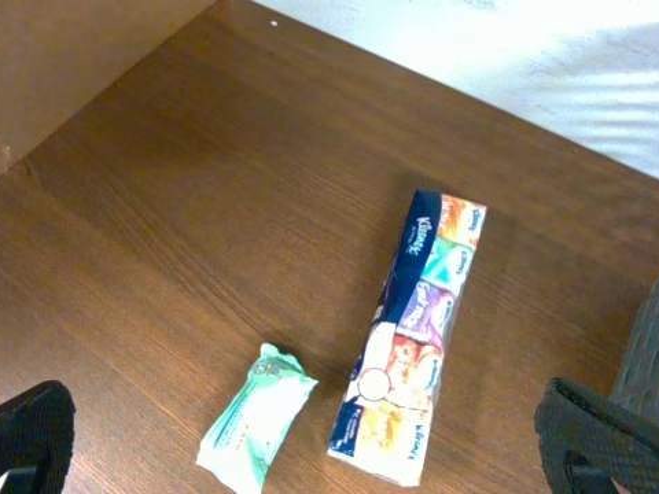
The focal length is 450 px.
Prompt: Along the approach direction, how far is the colourful tissue multipack at (386, 409) past the fingertips? Roughly is fine. Don't use digits.
Response: Nineteen centimetres

Prompt: Along the approach direction, how far is the small teal packet at (243, 438) past the fingertips? Roughly is fine. Don't use digits.
Response: Nineteen centimetres

Prompt: Does the small teal packet at (243, 438) lie left or right of the jaws?
Response: Left

Prompt: What side-to-side motion aligns the claw with the colourful tissue multipack at (386, 409)? Roughly is fine. Don't use digits.
Response: Five centimetres right

